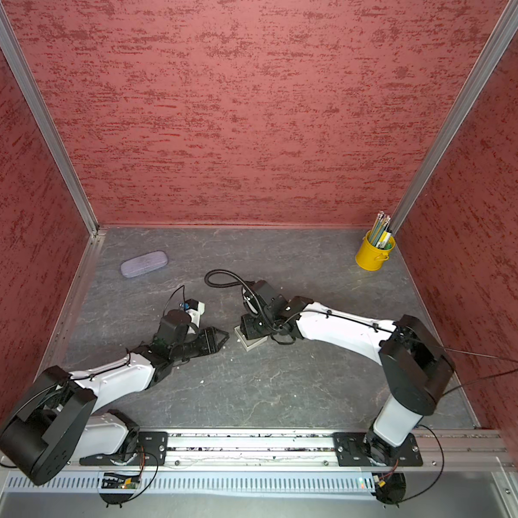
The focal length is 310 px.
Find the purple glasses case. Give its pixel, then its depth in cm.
(141, 263), 107.8 cm
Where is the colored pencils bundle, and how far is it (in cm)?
(380, 237), 105.2 cm
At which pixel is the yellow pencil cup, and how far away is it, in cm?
(367, 257), 105.5 cm
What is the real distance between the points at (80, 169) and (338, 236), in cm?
97.1
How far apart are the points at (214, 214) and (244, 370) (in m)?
0.603
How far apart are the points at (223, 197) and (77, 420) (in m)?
0.862
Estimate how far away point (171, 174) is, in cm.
107.4
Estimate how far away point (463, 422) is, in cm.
80.5
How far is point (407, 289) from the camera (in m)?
1.069
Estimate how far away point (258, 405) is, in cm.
82.5
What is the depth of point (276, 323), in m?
0.661
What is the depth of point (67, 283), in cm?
109.8
